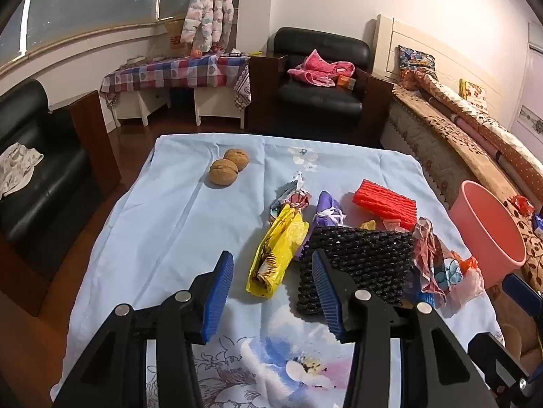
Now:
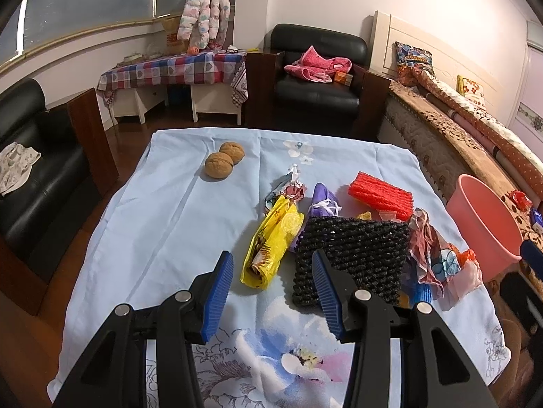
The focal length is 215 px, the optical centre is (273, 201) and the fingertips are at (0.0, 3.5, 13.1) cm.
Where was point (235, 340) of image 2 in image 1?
[240, 347]
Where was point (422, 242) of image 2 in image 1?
[425, 251]
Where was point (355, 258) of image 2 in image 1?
[360, 268]
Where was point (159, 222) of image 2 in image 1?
[164, 227]
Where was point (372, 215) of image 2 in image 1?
[376, 224]
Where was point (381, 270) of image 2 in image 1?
[385, 280]
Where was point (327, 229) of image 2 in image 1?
[333, 239]
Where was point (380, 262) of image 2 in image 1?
[384, 271]
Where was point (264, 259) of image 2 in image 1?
[270, 268]
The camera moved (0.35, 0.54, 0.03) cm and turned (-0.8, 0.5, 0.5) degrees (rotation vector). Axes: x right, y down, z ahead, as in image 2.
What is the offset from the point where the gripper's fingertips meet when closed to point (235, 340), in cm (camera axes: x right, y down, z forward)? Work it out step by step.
Match in image 1: (240, 347)
Lens distortion: too large to triangulate
Estimated depth ~ 13.8 cm
Right of the camera ~ -2.9 cm
Down from the camera ~ 10.6 cm
Offset = (right, down, depth) - fingertips = (-2.9, 10.6, 13.8) - (0.0, 3.5, 13.1) = (-2.9, 7.1, 0.7) cm
Between the fingers? no
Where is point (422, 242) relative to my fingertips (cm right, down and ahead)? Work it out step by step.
Match in image 1: (425, 251)
Lens distortion: too large to triangulate
Estimated depth ~ 16.0 cm
Right of the camera ~ 13.6 cm
Down from the camera ~ 3.7 cm
Offset = (right, down, depth) - fingertips = (13.6, 3.7, 16.0) - (0.0, 3.5, 13.1) = (13.6, 0.2, 2.9) cm
Between the fingers? no
